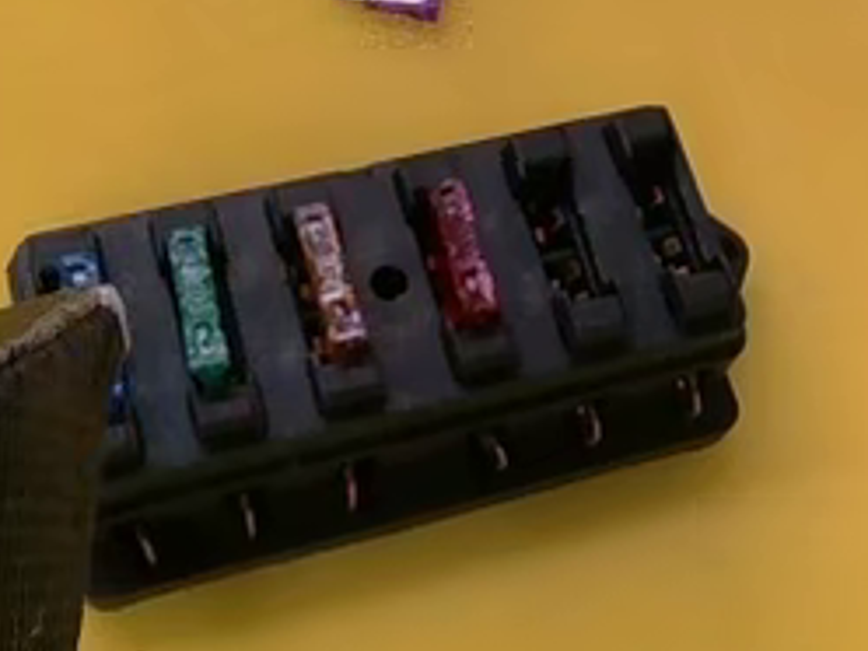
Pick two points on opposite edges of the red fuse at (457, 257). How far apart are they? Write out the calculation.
Physical size: about 2.0 cm
Endpoints: (437, 186), (478, 331)
Apparent size = sqrt((478 - 437)^2 + (331 - 186)^2) = 151 px
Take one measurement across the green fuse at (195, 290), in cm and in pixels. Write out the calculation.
Physical size: about 2.1 cm
Endpoints: (183, 228), (216, 393)
Apparent size = sqrt((216 - 183)^2 + (393 - 228)^2) = 168 px
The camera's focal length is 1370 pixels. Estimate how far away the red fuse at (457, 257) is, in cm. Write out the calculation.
Depth = focal length * physical size / apparent size = 1370 * 2.0 / 151 = 18.1 cm
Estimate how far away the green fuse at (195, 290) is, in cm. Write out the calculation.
Depth = focal length * physical size / apparent size = 1370 * 2.1 / 168 = 17.1 cm
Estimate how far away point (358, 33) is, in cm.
22.3
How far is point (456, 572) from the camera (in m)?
0.189
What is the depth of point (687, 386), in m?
0.184
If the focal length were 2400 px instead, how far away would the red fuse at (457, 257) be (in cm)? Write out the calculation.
Depth = focal length * physical size / apparent size = 2400 * 2.0 / 151 = 31.8 cm
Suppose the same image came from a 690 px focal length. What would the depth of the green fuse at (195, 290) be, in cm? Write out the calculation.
Depth = focal length * physical size / apparent size = 690 * 2.1 / 168 = 8.6 cm
